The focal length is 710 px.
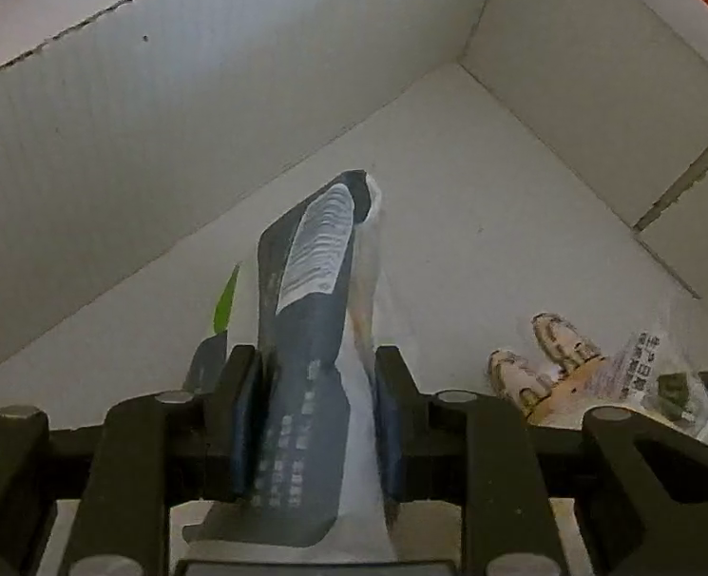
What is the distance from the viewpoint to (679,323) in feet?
0.828

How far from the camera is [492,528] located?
0.236 feet

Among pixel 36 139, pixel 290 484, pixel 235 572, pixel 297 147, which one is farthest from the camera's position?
pixel 297 147

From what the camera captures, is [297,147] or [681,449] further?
[297,147]

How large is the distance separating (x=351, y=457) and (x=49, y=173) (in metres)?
0.096

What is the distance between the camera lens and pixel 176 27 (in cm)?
14.9

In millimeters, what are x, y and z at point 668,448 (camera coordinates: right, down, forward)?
(41, 22, 84)

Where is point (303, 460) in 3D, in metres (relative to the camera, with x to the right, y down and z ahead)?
(-0.008, 0.029, 0.116)

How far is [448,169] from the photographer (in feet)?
0.859

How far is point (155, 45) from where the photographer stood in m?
0.148

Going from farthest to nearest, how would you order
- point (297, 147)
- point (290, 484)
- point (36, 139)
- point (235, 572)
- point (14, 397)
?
point (297, 147)
point (14, 397)
point (36, 139)
point (290, 484)
point (235, 572)

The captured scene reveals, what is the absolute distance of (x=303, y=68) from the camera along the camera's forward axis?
0.660ft

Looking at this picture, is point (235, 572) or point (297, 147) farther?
point (297, 147)

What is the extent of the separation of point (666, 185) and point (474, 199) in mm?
72

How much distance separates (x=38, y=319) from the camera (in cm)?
19.9

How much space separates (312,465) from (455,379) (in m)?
0.121

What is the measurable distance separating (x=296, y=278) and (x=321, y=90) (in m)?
0.098

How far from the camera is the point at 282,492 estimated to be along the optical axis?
0.365ft

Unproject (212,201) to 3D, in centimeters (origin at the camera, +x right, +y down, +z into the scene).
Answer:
(-4.5, -2.7, 22.4)

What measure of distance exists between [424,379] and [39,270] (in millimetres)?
122

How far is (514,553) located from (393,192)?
0.196m

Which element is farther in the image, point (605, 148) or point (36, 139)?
point (605, 148)

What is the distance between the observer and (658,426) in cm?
9.2
